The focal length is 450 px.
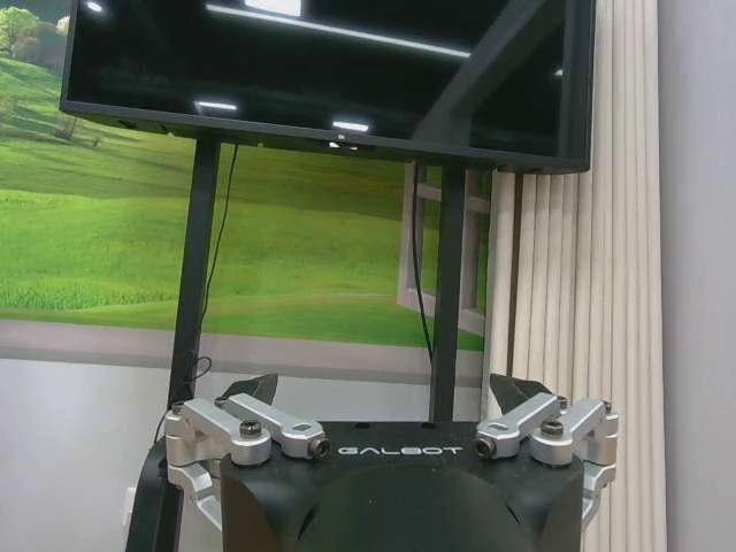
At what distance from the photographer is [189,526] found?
3.157ft

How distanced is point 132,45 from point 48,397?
74.8 cm

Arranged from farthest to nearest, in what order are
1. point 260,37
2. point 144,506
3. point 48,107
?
point 48,107, point 260,37, point 144,506

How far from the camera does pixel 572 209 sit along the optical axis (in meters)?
0.95

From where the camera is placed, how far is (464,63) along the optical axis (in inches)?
33.22

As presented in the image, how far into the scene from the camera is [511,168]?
2.922ft

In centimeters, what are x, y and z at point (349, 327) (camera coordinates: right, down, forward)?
(-3.1, 10.6, 102.0)

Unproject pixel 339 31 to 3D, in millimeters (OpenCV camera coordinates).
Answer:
(-42, -457, 819)

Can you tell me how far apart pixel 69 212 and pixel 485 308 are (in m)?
0.97

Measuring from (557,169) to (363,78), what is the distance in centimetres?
40.8

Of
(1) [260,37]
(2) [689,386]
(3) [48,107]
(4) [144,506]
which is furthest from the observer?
(3) [48,107]

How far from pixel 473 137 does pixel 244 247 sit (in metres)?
0.54

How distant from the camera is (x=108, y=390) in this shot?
3.212 feet

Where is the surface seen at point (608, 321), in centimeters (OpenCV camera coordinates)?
(51.2, 8.5, 93.2)

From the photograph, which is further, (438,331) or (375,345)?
(375,345)

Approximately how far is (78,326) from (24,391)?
0.18 m

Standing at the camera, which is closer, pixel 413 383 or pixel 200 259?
pixel 200 259

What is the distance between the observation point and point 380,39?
2.714 ft

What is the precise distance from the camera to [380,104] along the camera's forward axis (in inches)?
32.33

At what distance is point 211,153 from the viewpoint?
89.0 cm

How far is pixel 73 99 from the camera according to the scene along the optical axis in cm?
76.1

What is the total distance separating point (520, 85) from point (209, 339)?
0.83 metres

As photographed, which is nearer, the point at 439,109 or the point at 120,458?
the point at 439,109
